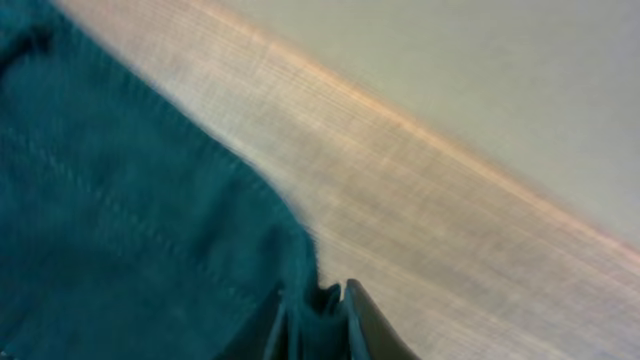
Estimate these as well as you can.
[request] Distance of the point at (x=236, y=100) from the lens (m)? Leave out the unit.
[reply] 0.214
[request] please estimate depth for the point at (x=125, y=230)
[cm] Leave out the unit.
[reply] 17.0
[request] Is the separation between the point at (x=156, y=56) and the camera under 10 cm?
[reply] No
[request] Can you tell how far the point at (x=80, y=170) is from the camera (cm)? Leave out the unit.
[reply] 17.8
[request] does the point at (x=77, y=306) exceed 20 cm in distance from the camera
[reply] No
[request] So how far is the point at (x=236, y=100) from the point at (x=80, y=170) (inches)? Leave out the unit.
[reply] 3.8
